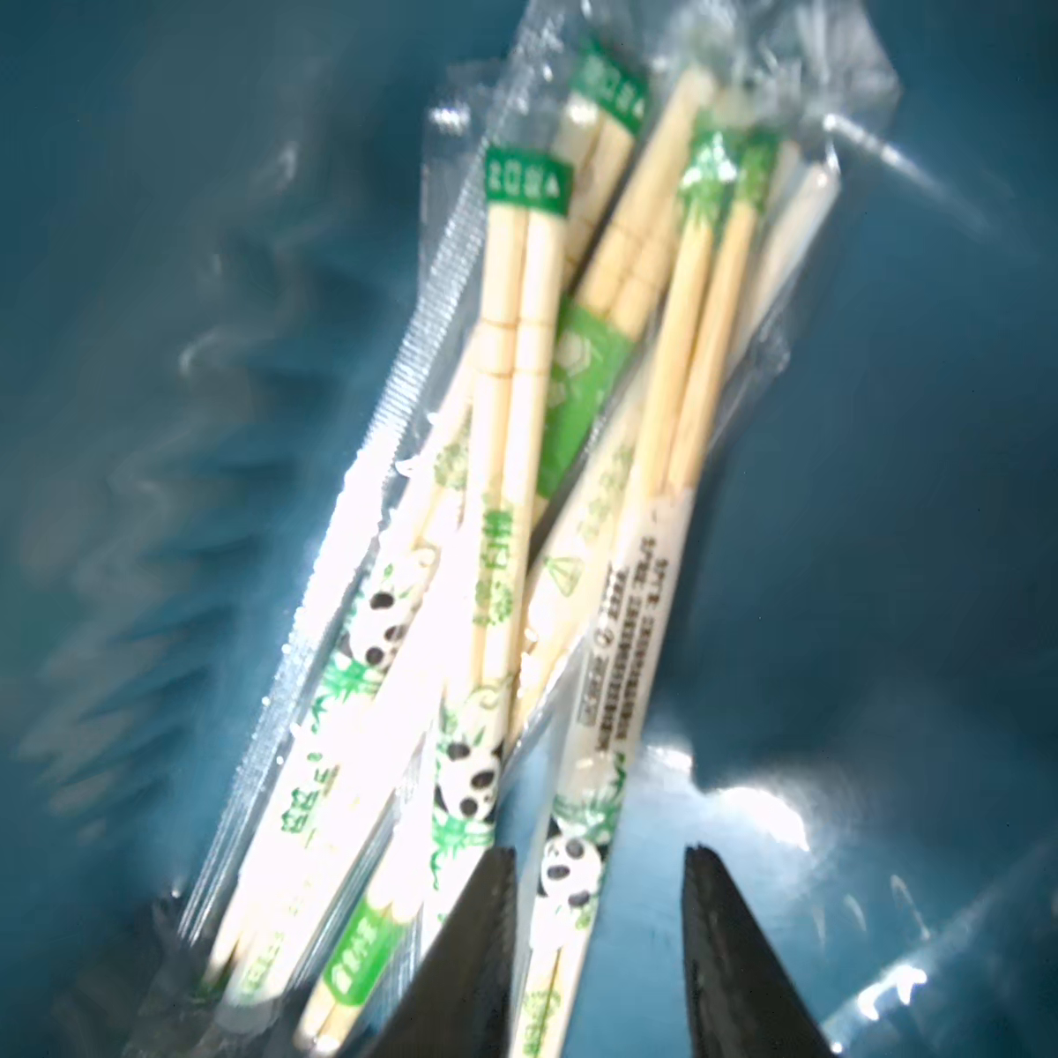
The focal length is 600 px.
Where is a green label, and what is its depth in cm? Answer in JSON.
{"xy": [528, 182], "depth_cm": 7.4}
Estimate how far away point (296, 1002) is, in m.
0.138
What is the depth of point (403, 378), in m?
0.092
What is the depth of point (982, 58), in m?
0.068
